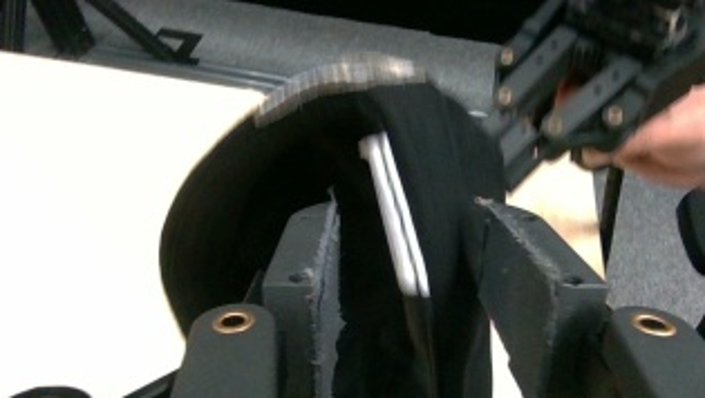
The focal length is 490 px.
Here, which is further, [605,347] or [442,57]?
[442,57]

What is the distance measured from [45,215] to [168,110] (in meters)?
0.135

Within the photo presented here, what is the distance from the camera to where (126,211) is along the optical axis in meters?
0.372

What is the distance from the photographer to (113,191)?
38.4 centimetres

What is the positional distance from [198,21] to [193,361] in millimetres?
1966

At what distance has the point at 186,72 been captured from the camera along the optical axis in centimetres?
165.2

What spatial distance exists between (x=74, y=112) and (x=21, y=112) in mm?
46

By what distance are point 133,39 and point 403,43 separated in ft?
3.075

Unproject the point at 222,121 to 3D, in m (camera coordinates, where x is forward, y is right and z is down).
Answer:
(0.435, -0.114, -0.068)

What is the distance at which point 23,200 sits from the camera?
0.377m

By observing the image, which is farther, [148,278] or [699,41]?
[148,278]

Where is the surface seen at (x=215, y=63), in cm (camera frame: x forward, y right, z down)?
(167.9, -46.2, -45.9)

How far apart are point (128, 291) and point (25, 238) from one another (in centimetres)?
9.5

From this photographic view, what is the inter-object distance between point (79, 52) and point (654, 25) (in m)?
1.994

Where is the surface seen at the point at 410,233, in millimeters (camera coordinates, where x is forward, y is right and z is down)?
(112, 14, 8)

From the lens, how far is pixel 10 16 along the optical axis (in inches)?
62.73

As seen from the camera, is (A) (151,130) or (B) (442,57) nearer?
(A) (151,130)

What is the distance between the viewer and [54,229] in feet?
1.185

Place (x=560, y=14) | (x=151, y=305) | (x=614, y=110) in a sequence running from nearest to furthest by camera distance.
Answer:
(x=614, y=110), (x=560, y=14), (x=151, y=305)

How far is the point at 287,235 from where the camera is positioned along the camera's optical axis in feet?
0.300

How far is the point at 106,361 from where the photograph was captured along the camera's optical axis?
30.1 centimetres

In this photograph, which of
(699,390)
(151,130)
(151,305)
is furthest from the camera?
(151,130)

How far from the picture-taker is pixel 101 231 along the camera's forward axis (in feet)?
1.184
